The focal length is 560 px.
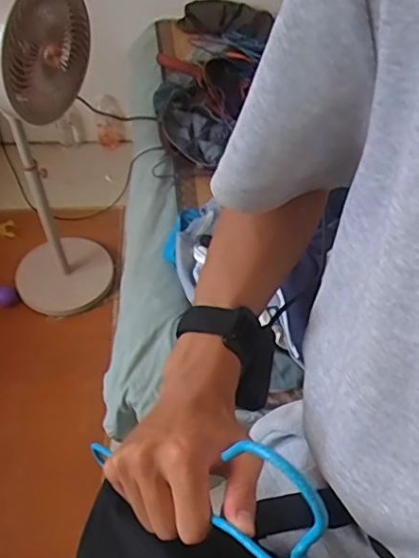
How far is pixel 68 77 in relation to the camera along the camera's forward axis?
1331 millimetres

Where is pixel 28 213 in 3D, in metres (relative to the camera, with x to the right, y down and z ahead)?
(-0.638, -0.218, 2.026)

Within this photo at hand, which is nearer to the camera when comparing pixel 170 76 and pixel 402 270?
pixel 402 270

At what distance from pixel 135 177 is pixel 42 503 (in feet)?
2.991

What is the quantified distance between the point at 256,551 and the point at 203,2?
196.0cm

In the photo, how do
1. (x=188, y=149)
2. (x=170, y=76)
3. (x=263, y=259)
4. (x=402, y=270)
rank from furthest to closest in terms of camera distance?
(x=170, y=76) → (x=188, y=149) → (x=263, y=259) → (x=402, y=270)

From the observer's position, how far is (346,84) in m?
0.328

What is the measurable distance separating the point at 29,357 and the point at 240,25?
122.6cm

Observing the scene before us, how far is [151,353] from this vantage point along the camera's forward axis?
1150mm

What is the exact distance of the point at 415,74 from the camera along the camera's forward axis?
284 mm

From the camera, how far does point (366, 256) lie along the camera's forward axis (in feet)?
1.204

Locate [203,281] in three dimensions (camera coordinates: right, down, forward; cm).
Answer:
(-0.5, 0.5, 44.9)

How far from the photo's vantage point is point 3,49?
110.9 centimetres

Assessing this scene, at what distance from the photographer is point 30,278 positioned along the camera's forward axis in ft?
5.874

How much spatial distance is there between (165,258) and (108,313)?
0.560m

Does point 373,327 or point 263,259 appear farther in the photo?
point 263,259

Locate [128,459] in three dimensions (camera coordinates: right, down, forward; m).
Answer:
(-0.051, 0.114, 0.338)

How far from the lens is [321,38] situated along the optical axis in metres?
0.314

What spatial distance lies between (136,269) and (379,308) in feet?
3.355

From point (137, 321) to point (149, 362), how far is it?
0.099 metres

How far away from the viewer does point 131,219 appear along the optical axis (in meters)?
1.383

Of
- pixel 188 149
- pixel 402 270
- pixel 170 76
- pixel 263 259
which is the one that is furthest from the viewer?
pixel 170 76
